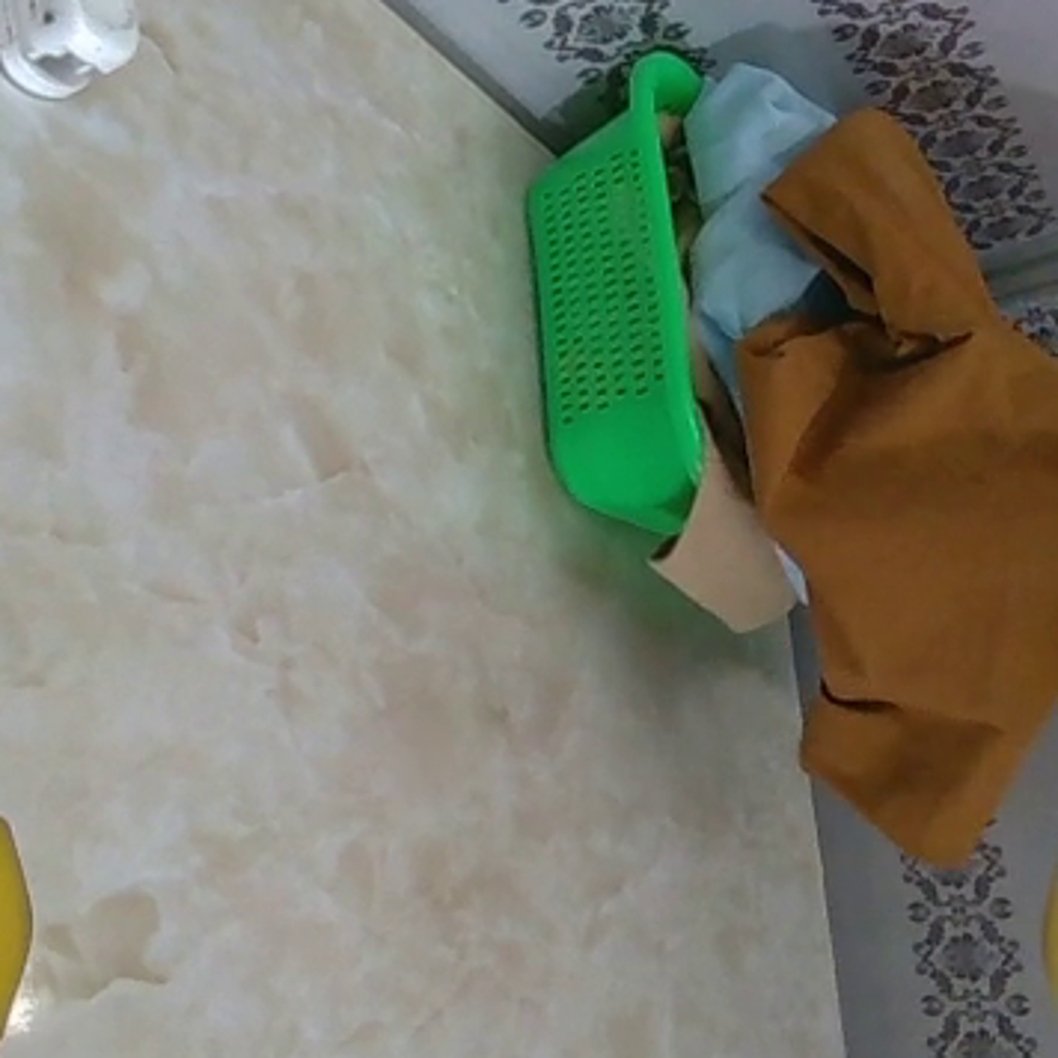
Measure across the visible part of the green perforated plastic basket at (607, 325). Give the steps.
Physical size ~ 20.5 cm
Opposite edges: (611, 120), (615, 518)
Size in the image = sqrt((615 - 611)**2 + (518 - 120)**2) = 398 px
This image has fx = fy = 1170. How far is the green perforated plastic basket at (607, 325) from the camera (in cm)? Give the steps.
Depth = focal length * physical size / size in the image = 1170 * 20.5 / 398 = 60.3 cm
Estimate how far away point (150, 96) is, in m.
0.42
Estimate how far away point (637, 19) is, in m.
0.63
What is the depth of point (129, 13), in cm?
36.9
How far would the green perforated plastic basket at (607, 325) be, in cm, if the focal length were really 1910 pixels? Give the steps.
Depth = focal length * physical size / size in the image = 1910 * 20.5 / 398 = 98.4 cm
